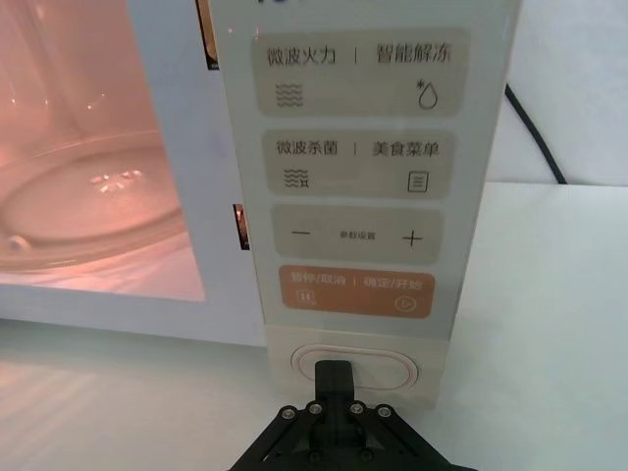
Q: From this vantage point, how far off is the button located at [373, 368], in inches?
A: Maybe 6.8 in.
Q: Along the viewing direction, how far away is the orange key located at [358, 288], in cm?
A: Estimated at 14.9 cm.
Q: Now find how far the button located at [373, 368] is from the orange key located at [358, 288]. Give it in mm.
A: They're about 47 mm apart.
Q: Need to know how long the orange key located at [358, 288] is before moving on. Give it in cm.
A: 5.9 cm.
